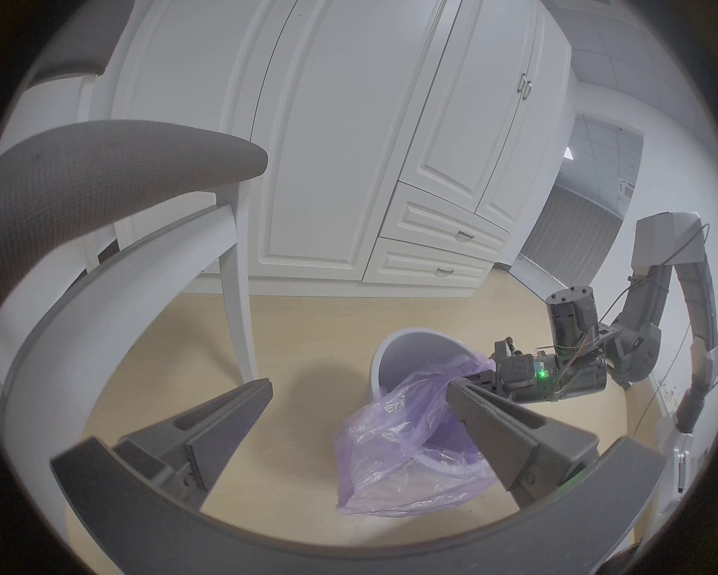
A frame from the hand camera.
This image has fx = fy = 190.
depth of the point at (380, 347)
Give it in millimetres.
265mm
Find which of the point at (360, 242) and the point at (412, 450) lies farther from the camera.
The point at (360, 242)
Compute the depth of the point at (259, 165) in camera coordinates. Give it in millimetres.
124mm
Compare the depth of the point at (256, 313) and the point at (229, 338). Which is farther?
The point at (256, 313)
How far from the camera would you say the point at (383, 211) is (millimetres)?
565mm
